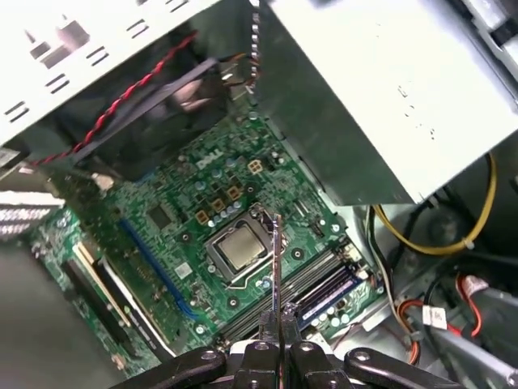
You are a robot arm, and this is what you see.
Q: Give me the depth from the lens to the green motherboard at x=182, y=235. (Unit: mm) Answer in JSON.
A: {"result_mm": 299}
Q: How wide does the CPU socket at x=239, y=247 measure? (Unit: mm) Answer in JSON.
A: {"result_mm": 57}
